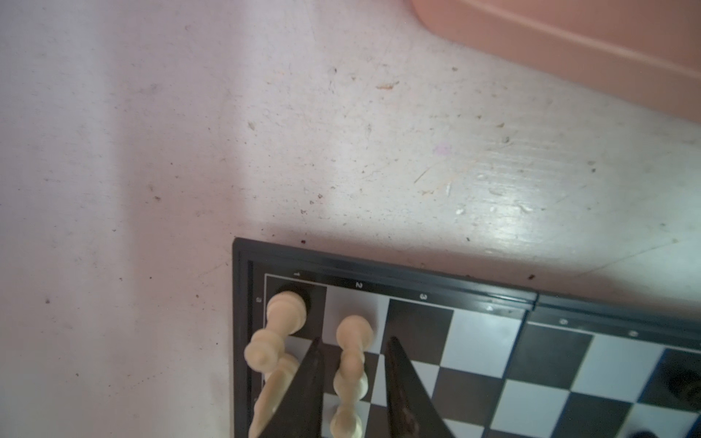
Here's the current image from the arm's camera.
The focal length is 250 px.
Question: If I'm looking through this camera, how far away is the board seen at column 486, row 341 in millimeters?
Answer: The depth is 105 millimeters.

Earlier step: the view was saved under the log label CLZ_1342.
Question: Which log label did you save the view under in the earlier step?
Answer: I saved the view under the log label CLZ_1342.

Question: Could you estimate how far the spot at pixel column 348, row 63 is from the camera in millimeters?
Answer: I'd estimate 102 millimeters.

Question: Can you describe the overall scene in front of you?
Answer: I am looking down at a chessboard with cream-coloured pieces near its left end and dark pieces at the right edge of the view. It lies on a pale, scuffed surface, with part of a pinkish object at the top right. My two dark gripper fingers reach in from the bottom.

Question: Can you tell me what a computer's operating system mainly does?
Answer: Manages hardware and runs programs

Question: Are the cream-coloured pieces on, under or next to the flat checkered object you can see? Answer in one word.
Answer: On

Question: Quick one: depth of the spot at pixel column 641, row 216 in millimeters?
Answer: Somewhere near 106 millimeters.

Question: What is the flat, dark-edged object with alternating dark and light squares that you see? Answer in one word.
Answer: Chessboard

